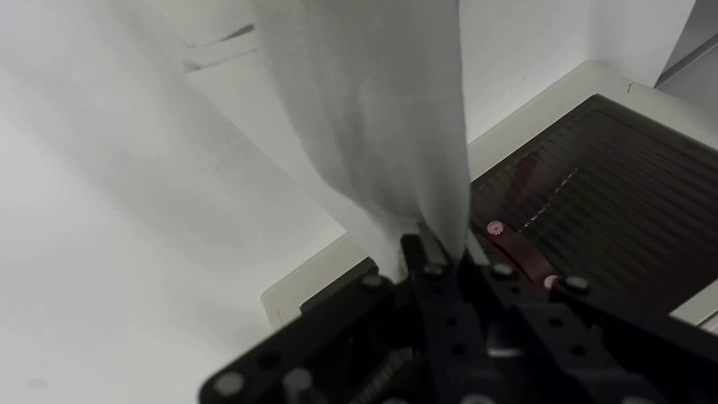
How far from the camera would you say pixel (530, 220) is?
~38.4 centimeters
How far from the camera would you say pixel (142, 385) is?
~49.6 centimeters
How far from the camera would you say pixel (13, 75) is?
~27.7 centimeters
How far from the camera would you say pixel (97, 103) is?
~30.6 centimeters
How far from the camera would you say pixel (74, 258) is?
~36.9 centimeters
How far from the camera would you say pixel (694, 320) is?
~28.1 centimeters
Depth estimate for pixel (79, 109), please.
~30.3 centimeters
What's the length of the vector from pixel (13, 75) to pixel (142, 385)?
~36.7 centimeters
